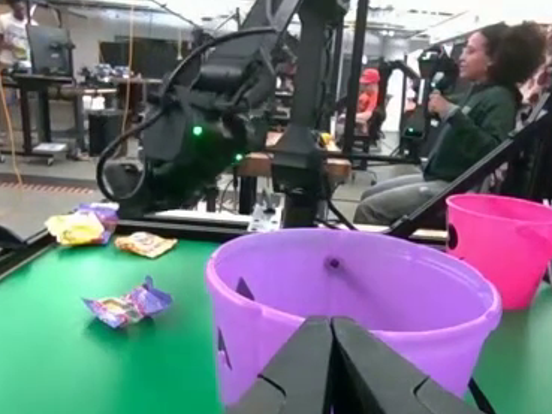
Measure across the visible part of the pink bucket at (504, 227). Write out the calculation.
Real span ≈ 11.3 cm
Edge pixels: (450, 243), (550, 260)
Span in the image = √((550 − 450)² + (260 − 243)²) = 101 px
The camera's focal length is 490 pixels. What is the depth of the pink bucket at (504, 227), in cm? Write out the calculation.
Distance from the camera = focal length × real span / span in the image = 490 × 11.3 / 101 = 54.8 cm
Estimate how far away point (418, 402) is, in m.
0.07
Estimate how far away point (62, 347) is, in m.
0.45
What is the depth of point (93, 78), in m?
4.54
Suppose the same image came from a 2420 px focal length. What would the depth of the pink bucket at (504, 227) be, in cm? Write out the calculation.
Distance from the camera = focal length × real span / span in the image = 2420 × 11.3 / 101 = 270.8 cm
